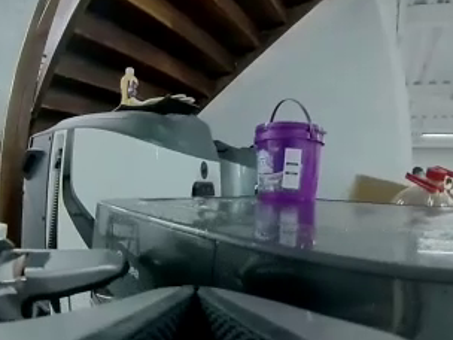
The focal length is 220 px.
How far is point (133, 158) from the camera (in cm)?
52.8
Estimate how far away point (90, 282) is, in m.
0.153
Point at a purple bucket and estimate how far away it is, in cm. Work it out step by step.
Location: (288, 148)
Edges: (258, 150), (319, 150)
Size in pixels = 319 − 258 = 61 px
Physical size ≈ 13.6 cm
Distance from the camera = focal length × physical size ÷ size in pixels = 220 × 13.6 ÷ 61 = 49.0 cm
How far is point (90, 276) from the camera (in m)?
0.154
